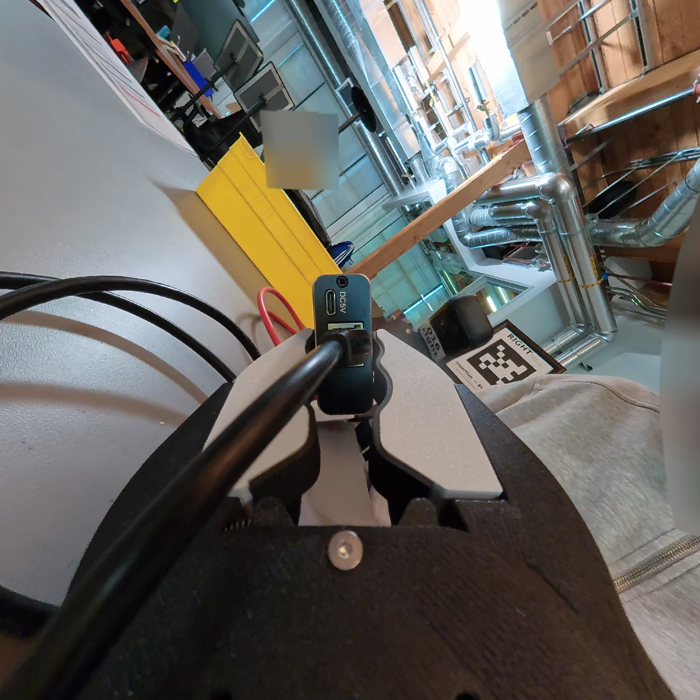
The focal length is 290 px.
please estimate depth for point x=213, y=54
Depth: 4619 mm.
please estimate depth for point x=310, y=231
Depth: 432 mm.
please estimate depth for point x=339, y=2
Depth: 3935 mm.
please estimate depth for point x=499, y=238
Depth: 3561 mm.
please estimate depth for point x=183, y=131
Depth: 2886 mm.
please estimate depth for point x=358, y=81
Depth: 4569 mm.
